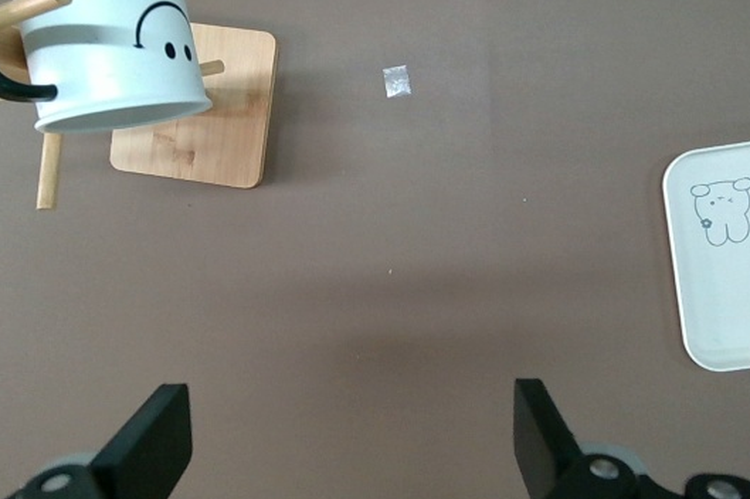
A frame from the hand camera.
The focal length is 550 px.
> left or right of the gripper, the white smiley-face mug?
left
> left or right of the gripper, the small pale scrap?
right
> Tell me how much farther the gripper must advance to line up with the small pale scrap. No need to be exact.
about 40 cm
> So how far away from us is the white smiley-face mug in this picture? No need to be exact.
about 29 cm
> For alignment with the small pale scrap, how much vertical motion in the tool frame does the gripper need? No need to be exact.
up by 14 cm
